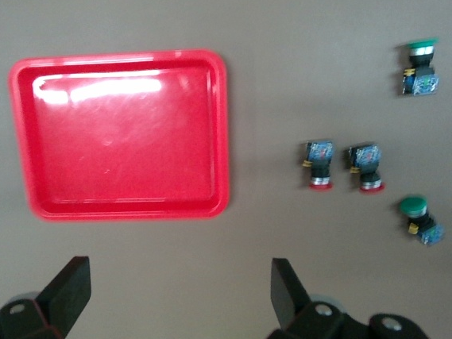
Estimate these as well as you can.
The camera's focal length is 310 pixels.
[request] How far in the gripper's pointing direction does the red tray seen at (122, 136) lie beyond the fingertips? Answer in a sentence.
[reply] Ignoring sideways offset, the red tray seen at (122, 136) is ahead of the fingertips along the tool axis by 35.2 cm.
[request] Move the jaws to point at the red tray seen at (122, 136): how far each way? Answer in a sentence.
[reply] To line the gripper up with the red tray seen at (122, 136), it should move 11.8 cm to the left and 6.9 cm up.
